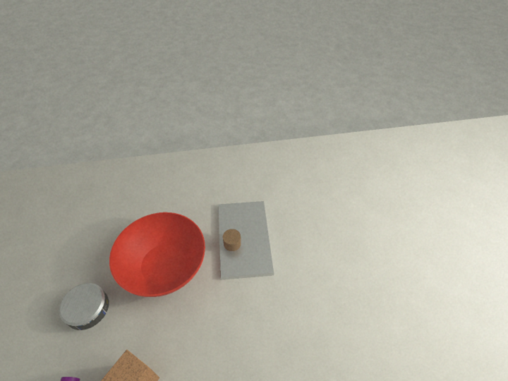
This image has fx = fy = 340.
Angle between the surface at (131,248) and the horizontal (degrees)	46
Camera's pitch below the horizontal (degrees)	51
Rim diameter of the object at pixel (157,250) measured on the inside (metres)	0.189
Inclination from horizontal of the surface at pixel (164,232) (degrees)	43
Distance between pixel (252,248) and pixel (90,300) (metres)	0.342
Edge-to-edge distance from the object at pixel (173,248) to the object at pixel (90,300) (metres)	0.038
